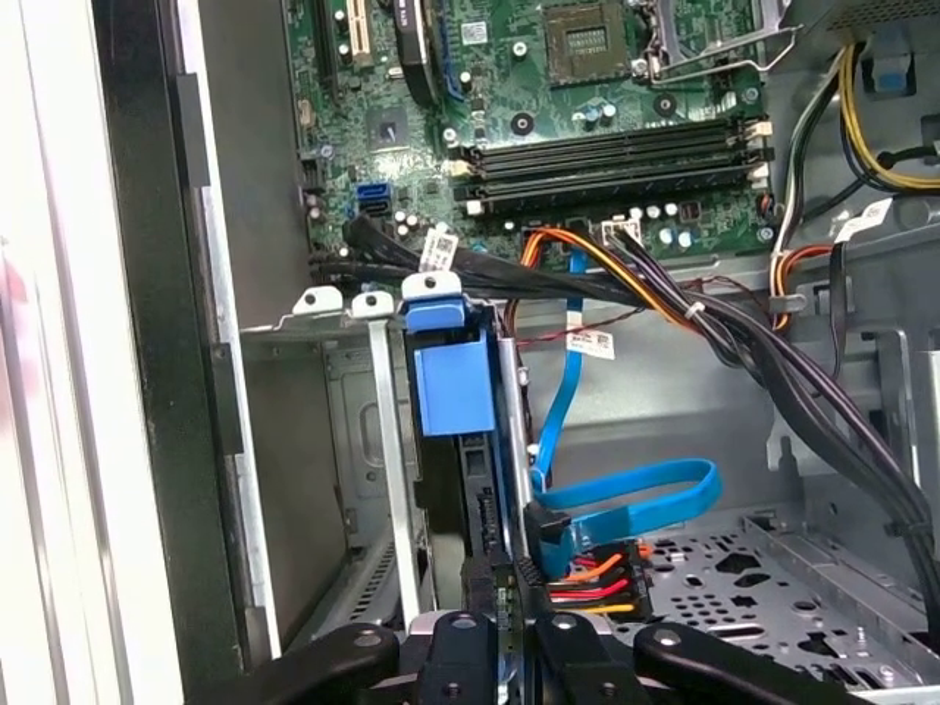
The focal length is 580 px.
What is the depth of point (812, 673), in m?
0.187
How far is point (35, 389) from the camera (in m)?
0.349
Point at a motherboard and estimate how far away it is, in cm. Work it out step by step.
Location: (491, 118)
Endpoints: (297, 129), (768, 129)
Span in the image = 768 - 297 = 471 px
Actual span ≈ 24.3 cm
Distance = focal length · actual span / span in the image = 580 · 24.3 / 471 = 29.9 cm
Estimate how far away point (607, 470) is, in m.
0.332
